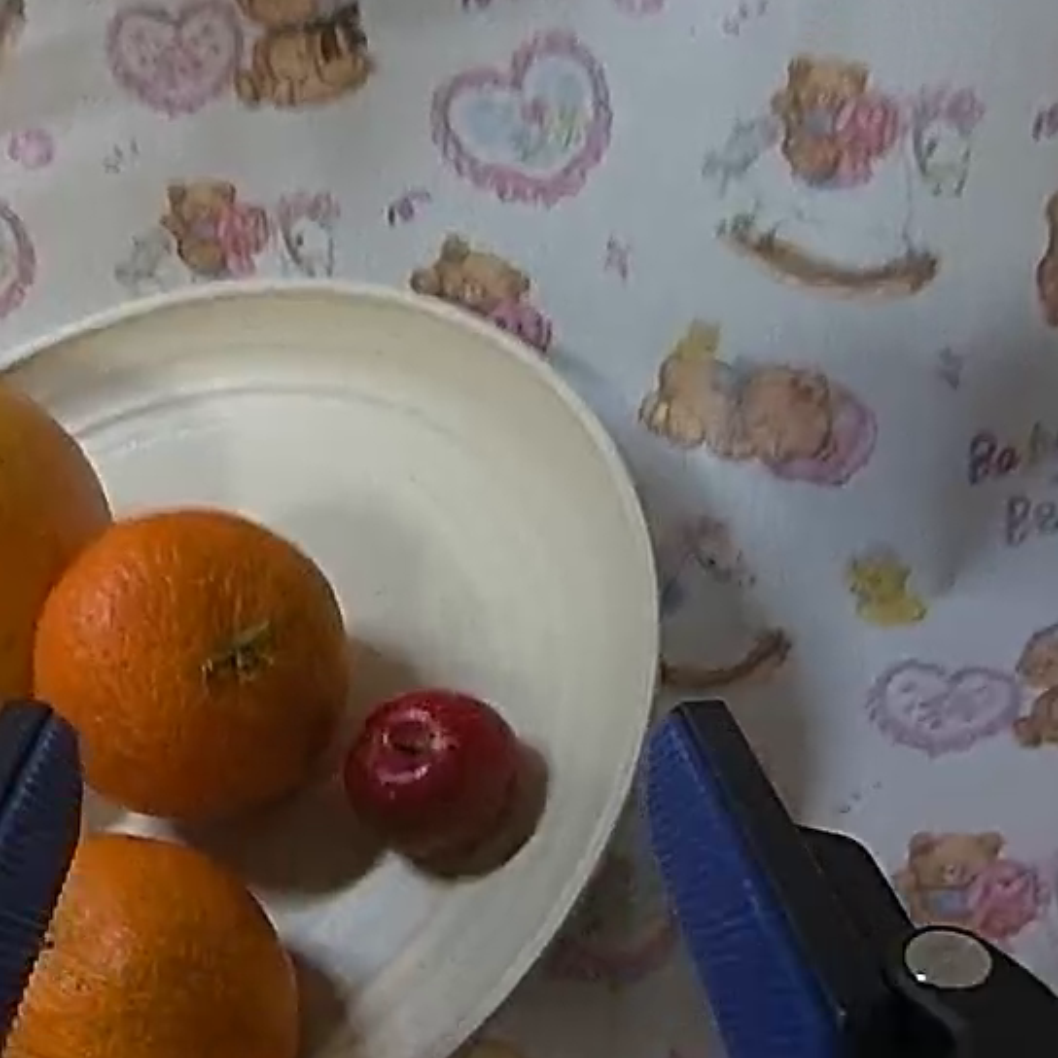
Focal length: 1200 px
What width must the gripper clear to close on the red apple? The width of the red apple is 25 mm.
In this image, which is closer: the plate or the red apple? Between the red apple and the plate, the nearer to the camera turns out to be the red apple.
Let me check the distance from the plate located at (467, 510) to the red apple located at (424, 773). From the plate located at (467, 510) to the red apple located at (424, 773) it is 64 mm.
